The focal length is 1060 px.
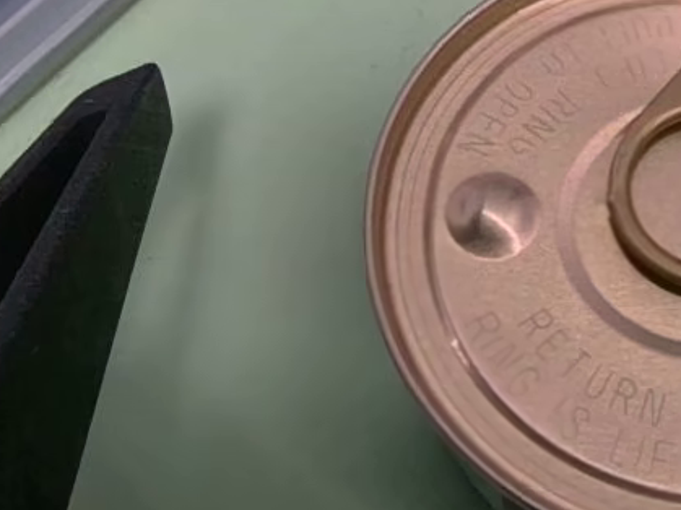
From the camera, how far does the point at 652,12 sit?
0.11 meters

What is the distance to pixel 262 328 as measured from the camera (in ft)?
0.47

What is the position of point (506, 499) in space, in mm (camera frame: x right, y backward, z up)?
(16, -100, -23)

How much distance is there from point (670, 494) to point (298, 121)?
0.08m

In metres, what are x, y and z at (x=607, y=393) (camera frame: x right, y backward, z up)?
(0.024, -0.095, -0.013)

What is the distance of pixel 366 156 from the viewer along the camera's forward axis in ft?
0.50

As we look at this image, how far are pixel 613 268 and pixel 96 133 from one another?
0.05m

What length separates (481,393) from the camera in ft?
0.32

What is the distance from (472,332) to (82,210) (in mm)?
37

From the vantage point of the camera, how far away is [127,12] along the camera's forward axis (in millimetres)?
169

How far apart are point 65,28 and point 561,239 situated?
0.298 ft

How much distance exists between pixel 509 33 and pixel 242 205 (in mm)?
54

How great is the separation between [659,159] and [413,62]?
0.06 meters

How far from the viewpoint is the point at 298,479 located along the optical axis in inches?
5.29

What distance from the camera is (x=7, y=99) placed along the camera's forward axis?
0.16 m

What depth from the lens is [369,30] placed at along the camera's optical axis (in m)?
0.16

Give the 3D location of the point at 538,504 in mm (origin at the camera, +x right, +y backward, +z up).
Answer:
(17, -92, -21)

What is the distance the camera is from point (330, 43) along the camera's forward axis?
16.0 centimetres
